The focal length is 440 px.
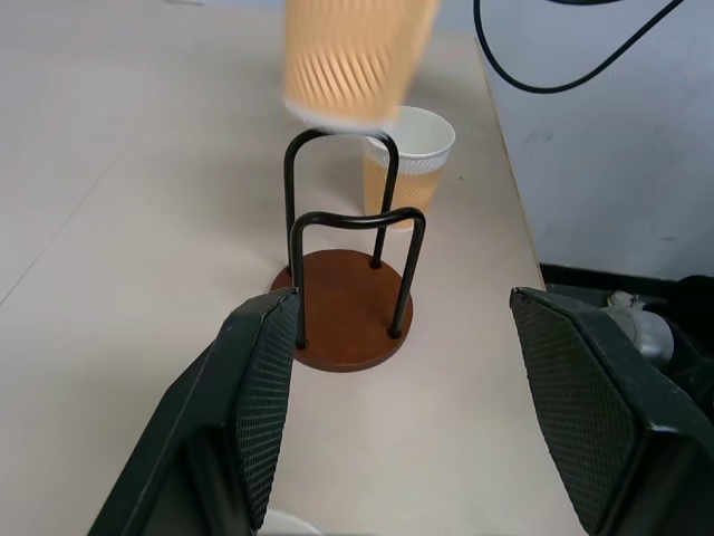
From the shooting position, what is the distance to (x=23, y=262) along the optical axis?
1.079 feet

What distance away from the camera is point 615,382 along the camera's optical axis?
0.06 m

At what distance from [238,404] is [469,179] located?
410 mm

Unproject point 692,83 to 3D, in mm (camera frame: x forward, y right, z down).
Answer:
(807, 620, -348)

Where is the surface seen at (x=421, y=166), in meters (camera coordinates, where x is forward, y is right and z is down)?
(0.322, 0.046, -0.076)

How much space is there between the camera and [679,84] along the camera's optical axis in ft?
2.65

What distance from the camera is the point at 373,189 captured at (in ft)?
1.16

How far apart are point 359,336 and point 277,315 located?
0.22 m

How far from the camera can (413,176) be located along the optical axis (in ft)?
1.07

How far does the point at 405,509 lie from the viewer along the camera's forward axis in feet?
0.79

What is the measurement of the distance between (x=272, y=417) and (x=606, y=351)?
0.06 metres

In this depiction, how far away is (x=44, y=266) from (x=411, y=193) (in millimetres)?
284

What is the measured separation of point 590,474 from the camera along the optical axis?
0.228 ft

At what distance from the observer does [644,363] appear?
0.220 ft

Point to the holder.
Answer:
(346,307)

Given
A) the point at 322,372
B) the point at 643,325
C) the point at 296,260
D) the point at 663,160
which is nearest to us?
the point at 296,260

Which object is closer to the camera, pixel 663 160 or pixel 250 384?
pixel 250 384

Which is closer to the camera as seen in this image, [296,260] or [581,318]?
[581,318]
